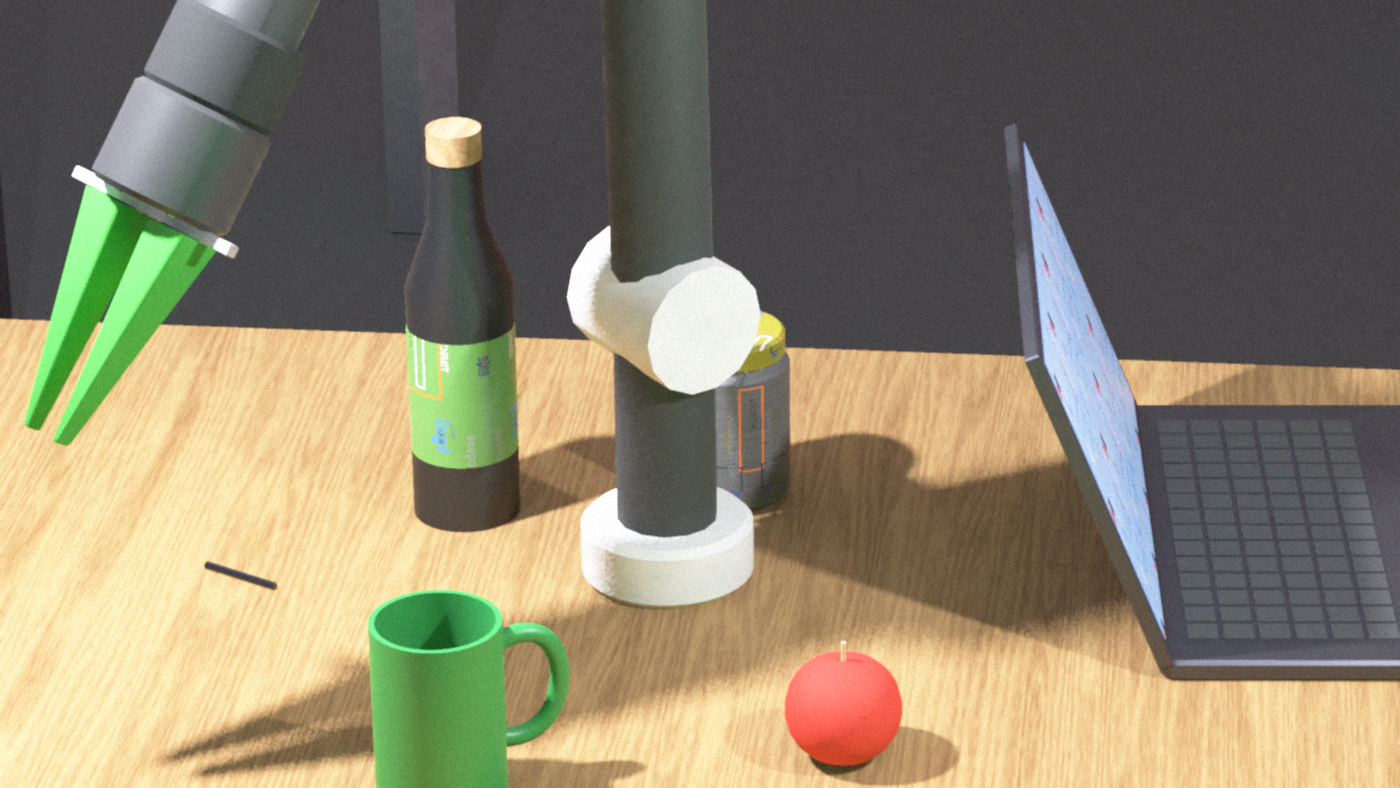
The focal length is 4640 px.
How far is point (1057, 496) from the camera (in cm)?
261.6
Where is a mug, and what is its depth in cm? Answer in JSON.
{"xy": [450, 690], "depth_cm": 226.5}
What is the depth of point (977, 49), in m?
5.594
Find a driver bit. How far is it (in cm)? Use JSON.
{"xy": [240, 575], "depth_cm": 253.4}
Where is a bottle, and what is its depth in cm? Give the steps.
Position in the image: (461, 348)
Endpoints: (453, 118), (467, 532)
Span in the image = √((467 − 453)² + (532 − 118)²) = 414 px
Actual span ≈ 23.7 cm
Distance from the camera = focal length × actual span / span in the image = 4640 × 23.7 / 414 = 265.6 cm
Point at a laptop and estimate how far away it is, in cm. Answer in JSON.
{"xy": [1216, 493], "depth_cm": 259.0}
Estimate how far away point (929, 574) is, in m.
2.532
